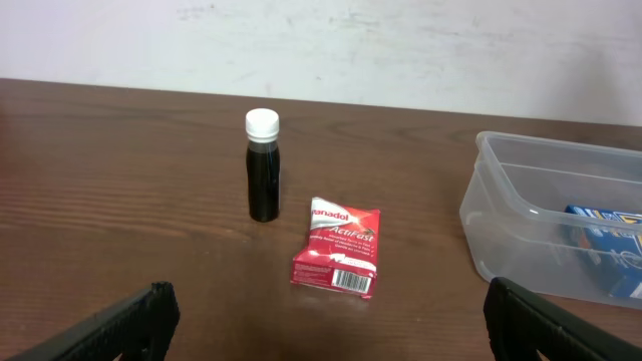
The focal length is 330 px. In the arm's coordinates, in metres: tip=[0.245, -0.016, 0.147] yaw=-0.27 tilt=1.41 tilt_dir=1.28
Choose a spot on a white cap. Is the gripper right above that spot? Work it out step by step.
White cap: pixel (263, 124)
Going straight down, the gripper lands: below the image
Gap right in the image ≈ -0.047 m
Gap up in the image ≈ 0.204 m
Image right, in the arm's axes = (cos(yaw), sin(yaw)) = (cos(-0.27), sin(-0.27)) = (0.964, -0.267)
Image up, in the arm's axes = (-sin(yaw), cos(yaw)) = (0.267, 0.964)
Move = gap right × image right + gap up × image up = -0.047 × (0.964, -0.267) + 0.204 × (0.267, 0.964) = (0.009, 0.209) m
Target = tip + move = (0.245, -0.016) + (0.009, 0.209) = (0.254, 0.193) m
Distance to move = √(0.009² + 0.209²) = 0.209 m
Lined up (within 0.02 m)? 0.209 ≥ 0.02, so no
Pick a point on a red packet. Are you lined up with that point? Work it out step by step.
Red packet: pixel (339, 258)
Going straight down, the gripper lands: below the image
Gap right in the image ≈ 0.028 m
Gap up in the image ≈ 0.123 m
Image right, in the arm's axes = (cos(yaw), sin(yaw)) = (cos(-0.27), sin(-0.27)) = (0.964, -0.267)
Image up, in the arm's axes = (-sin(yaw), cos(yaw)) = (0.267, 0.964)
Move = gap right × image right + gap up × image up = 0.028 × (0.964, -0.267) + 0.123 × (0.267, 0.964) = (0.060, 0.111) m
Target = tip + move = (0.245, -0.016) + (0.060, 0.111) = (0.305, 0.095) m
Distance to move = √(0.060² + 0.111²) = 0.126 m
Lined up (within 0.02 m)? 0.126 ≥ 0.02, so no
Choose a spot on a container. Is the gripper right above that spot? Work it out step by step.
Container: pixel (521, 217)
Going straight down, the gripper lands: below the image
Gap right in the image ≈ 0.158 m
Gap up in the image ≈ 0.126 m
Image right, in the arm's axes = (cos(yaw), sin(yaw)) = (cos(-0.27), sin(-0.27)) = (0.964, -0.267)
Image up, in the arm's axes = (-sin(yaw), cos(yaw)) = (0.267, 0.964)
Move = gap right × image right + gap up × image up = 0.158 × (0.964, -0.267) + 0.126 × (0.267, 0.964) = (0.186, 0.079) m
Target = tip + move = (0.245, -0.016) + (0.186, 0.079) = (0.431, 0.063) m
Distance to move = √(0.186² + 0.079²) = 0.202 m
Lined up (within 0.02 m)? 0.202 ≥ 0.02, so no
